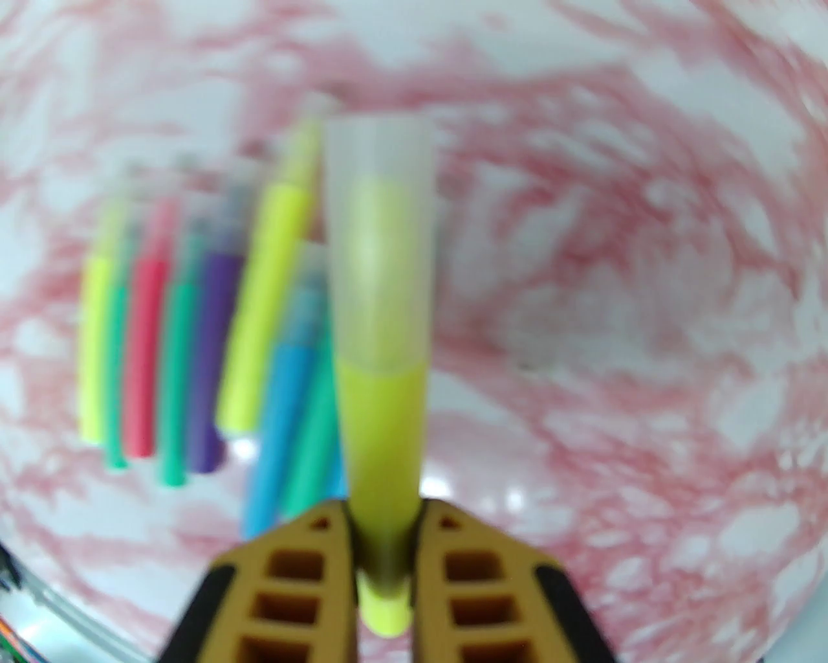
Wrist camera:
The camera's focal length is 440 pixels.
(1) Not the length, the width: how wide is the yellow pen located at column 378, row 157? Tell me briefly.
Solution: 14 mm wide.
(2) Estimate the distance from the camera to the blue pen located at column 294, row 355. Tell me briefly.
Solution: 147 mm from the camera.
(3) Compute the norm of the vector from the pale translucent pen cap located at column 380, row 182 to the yellow pen located at column 378, row 157. Tell me briefly.
Solution: 3 mm or so.
